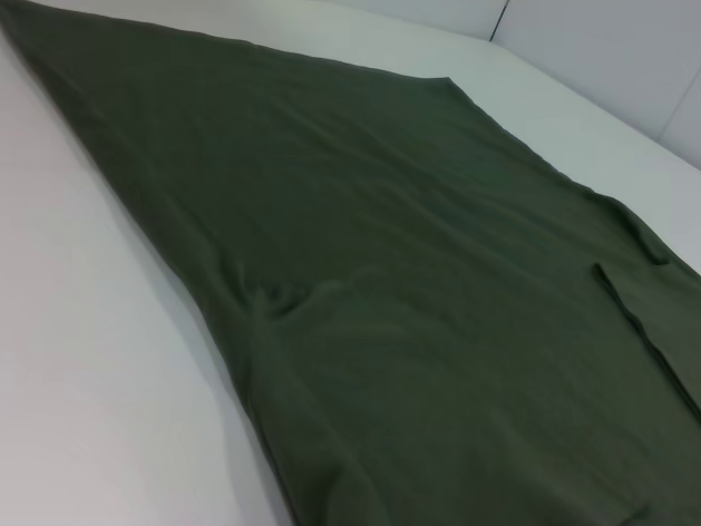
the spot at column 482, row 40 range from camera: 1221mm
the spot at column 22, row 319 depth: 281mm
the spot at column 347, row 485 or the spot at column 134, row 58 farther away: the spot at column 134, row 58
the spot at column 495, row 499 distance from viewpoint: 284mm
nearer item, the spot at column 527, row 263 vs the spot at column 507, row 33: the spot at column 527, row 263
